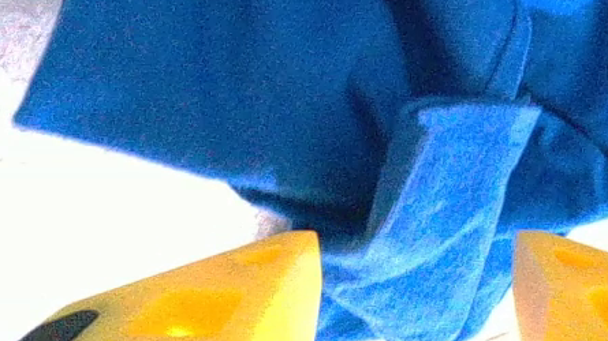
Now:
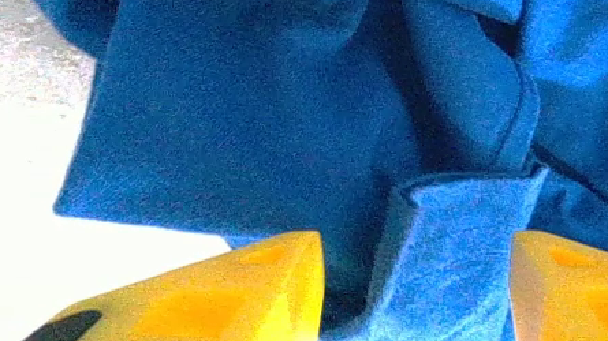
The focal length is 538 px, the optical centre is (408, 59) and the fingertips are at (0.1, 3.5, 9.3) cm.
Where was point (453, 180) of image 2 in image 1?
[449, 104]
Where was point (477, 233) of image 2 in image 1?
[466, 160]
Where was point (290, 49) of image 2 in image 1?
out of view
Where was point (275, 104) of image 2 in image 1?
[257, 16]
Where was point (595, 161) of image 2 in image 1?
[575, 93]
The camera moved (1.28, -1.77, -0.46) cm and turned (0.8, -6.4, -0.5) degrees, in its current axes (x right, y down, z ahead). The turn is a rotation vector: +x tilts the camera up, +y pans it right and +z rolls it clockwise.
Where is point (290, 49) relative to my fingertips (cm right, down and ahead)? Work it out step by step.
In image 1: out of view, so can't triangulate
Depth: about 12.0 cm
Right of the camera = (x - centre x) * depth / focal length = (290 - 408) * 12.0 / 538 = -2.6 cm
Down from the camera = (y - centre y) * depth / focal length = (49 - 59) * 12.0 / 538 = -0.2 cm
Offset = (right, down, depth) - fingertips = (-2.6, -0.2, 12.0) - (0.1, 3.5, 9.3) = (-2.7, -3.7, 2.7) cm
If I closed now, would that point be between the fingertips? no
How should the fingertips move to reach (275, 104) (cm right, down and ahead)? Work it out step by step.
In image 1: (257, 16)
Lens distortion: small
Corrected for the turn = (257, 16) rotated by (-0.8, 6.4, 0.5) degrees = (321, 23)
Disparity in y = 23 - 104 = -81 px
Pixels from centre = 23 - 59 = -36 px
Depth = (focal length * move down - pixels from centre * move ahead) / disparity = (538 * (-1.77) - (-36) * (-0.46)) / (-81) = (-952.26 - 16.56) / (-81) = -968.82 / (-81) = 12.0 cm
Right of the camera = (x - centre x) * depth / focal length = (275 - 408) * 12.0 / 538 = -3.0 cm
Down from the camera = (y - centre y) * depth / focal length = (104 - 59) * 12.0 / 538 = 1.0 cm
Offset = (right, down, depth) - fingertips = (-3.0, 1.0, 12.0) - (0.1, 3.5, 9.3) = (-3.1, -2.5, 2.7) cm
If I closed now, would that point be between the fingertips? no
